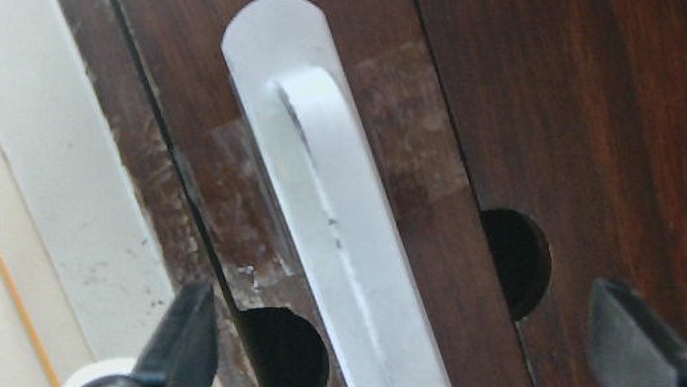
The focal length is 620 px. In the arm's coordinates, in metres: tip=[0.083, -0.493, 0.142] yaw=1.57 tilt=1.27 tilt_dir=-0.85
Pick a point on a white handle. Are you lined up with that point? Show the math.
White handle: pixel (279, 49)
Spot straight below the gripper: (400, 281)
Offset right in the picture ~ -0.062 m
Offset up in the picture ~ 0.031 m
Picture right, in the arm's axes = (cos(yaw), sin(yaw)) = (cos(1.57), sin(1.57)) = (0.001, 1.000)
Picture up, in the arm's axes = (-sin(yaw), cos(yaw)) = (-1.000, 0.001)
Move = offset right * picture right + offset up * picture up = -0.062 * (0.001, 1.000) + 0.031 * (-1.000, 0.001) = (-0.031, -0.062) m
New position = tip + move = (0.083, -0.493) + (-0.031, -0.062) = (0.052, -0.555) m
Distance to move = sqrt((-0.031)**2 + (-0.062)**2) = 0.069 m
Lined up (within 0.02 m)? 0.069 >= 0.02, so no
